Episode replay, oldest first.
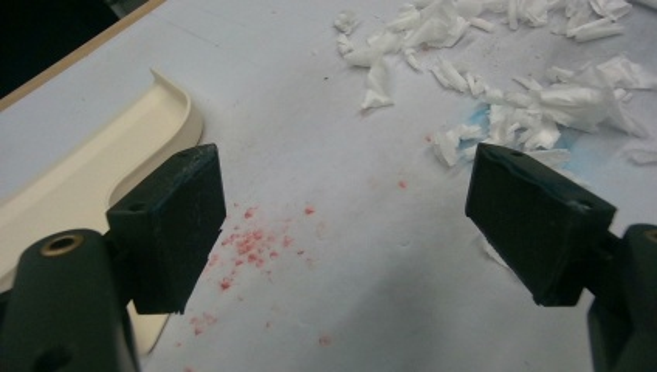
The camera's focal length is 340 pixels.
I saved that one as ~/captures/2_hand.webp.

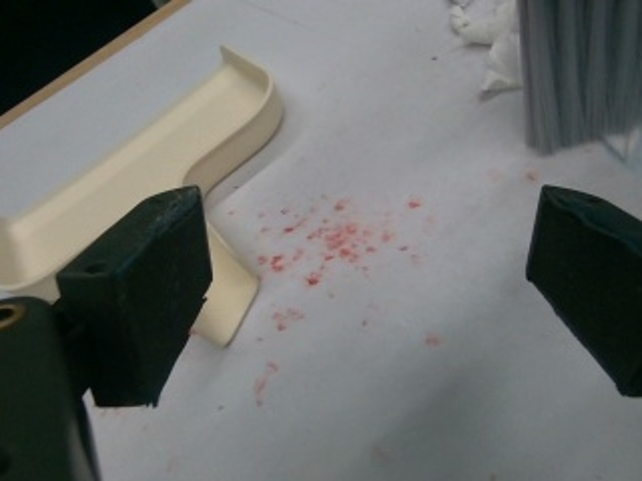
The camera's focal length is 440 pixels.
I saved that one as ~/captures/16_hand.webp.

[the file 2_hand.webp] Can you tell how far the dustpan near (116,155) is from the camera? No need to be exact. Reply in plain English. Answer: I'd estimate 9 inches.
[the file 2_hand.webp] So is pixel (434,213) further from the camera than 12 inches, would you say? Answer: no
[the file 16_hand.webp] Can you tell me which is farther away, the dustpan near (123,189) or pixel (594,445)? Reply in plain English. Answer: My answer is the dustpan near (123,189).
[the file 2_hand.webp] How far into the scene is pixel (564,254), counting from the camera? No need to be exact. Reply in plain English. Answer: Its depth is about 3 inches.
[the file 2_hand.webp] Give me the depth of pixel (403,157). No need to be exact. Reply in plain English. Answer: Roughly 7 inches from the viewpoint.
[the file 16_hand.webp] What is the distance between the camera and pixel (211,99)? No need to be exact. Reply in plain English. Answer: Estimated at 11 inches.
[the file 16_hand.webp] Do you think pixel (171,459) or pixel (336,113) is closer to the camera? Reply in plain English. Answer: Pretty sure it's pixel (171,459).
